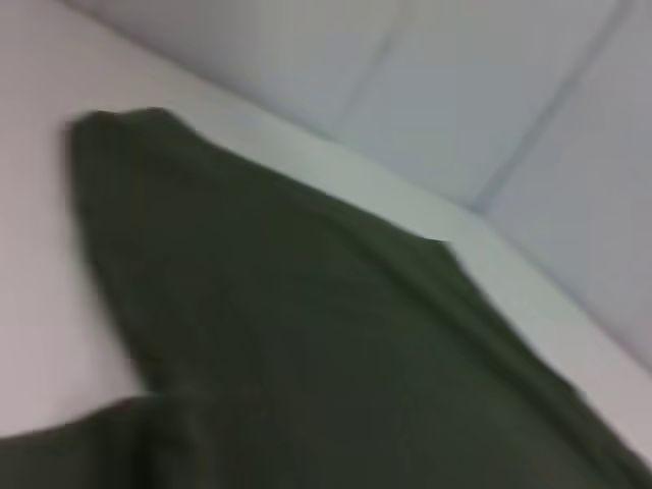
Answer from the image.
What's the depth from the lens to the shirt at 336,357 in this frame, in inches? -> 16.6 inches
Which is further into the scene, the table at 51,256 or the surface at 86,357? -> the table at 51,256
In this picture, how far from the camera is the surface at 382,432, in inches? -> 14.8 inches
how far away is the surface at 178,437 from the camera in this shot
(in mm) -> 276 millimeters
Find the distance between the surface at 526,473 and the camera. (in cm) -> 43.5 centimeters
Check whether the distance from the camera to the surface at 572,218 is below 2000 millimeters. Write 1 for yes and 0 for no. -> 1
